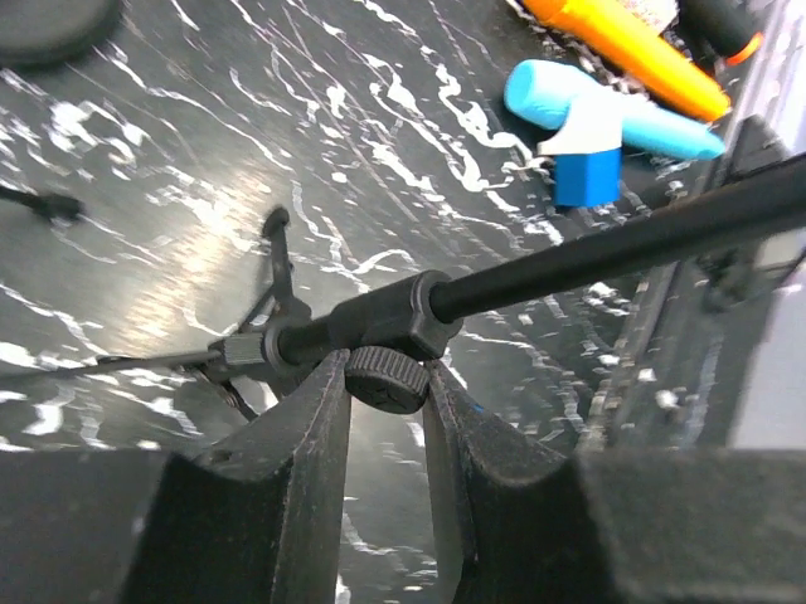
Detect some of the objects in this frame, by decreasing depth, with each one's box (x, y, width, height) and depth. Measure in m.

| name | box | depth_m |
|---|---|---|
| orange marker | [523, 0, 207, 121] | 0.395 |
| blue plastic block | [554, 148, 67, 60] | 0.361 |
| light blue marker | [505, 60, 220, 100] | 0.346 |

